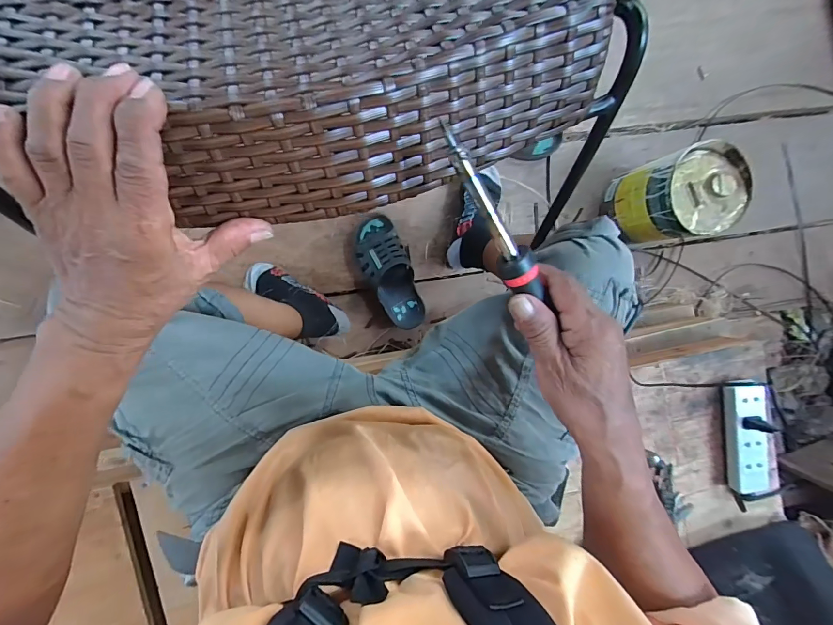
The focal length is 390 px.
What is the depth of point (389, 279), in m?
0.76
